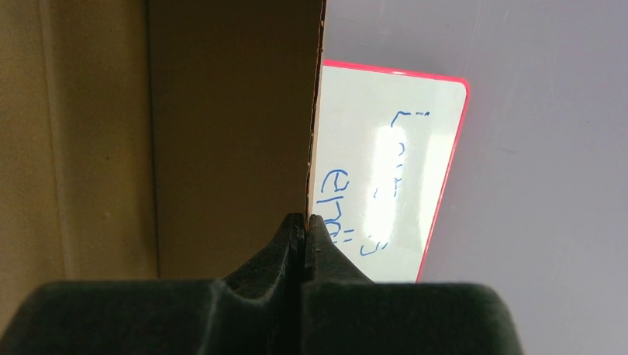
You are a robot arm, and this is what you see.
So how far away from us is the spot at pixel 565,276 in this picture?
~511 millimeters.

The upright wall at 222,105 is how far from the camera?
~171 millimeters.

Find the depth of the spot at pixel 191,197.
~185 millimeters.

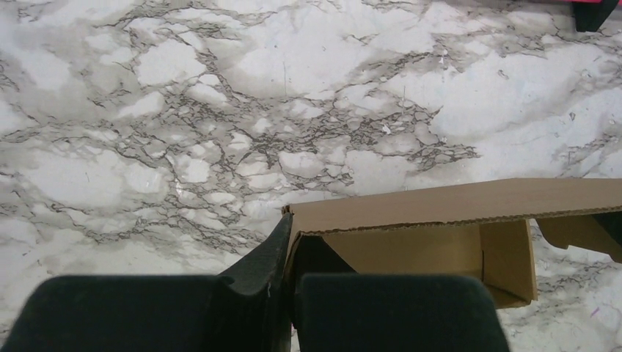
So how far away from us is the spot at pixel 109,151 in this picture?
~269 millimeters.

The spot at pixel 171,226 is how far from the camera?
~269 millimeters.

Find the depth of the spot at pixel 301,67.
~286 millimeters.

